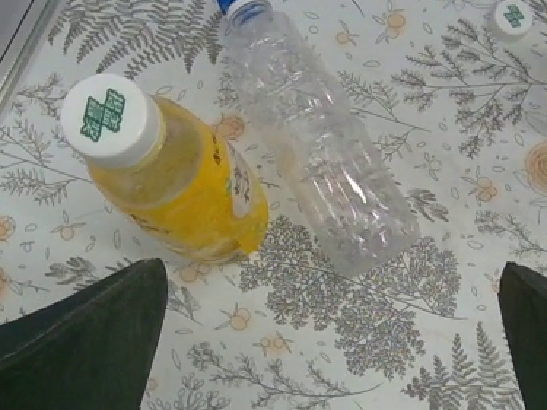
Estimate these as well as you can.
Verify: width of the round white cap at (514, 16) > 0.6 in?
yes
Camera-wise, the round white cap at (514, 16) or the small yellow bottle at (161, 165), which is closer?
small yellow bottle
